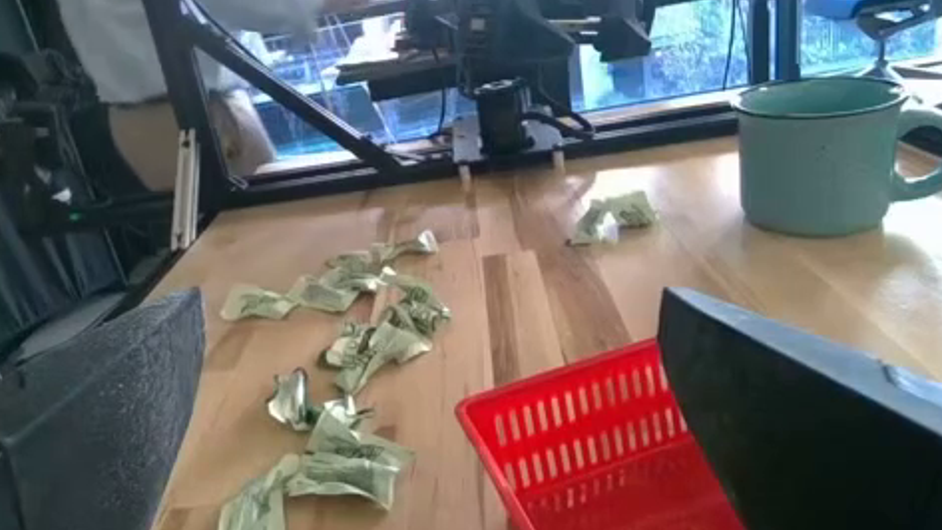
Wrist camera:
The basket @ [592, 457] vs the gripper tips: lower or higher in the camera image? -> Lower.
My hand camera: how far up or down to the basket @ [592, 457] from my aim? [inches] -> Down: 7 inches.
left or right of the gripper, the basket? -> Right.
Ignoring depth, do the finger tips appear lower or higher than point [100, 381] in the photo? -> Higher.
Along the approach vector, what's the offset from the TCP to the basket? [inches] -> 6 inches.
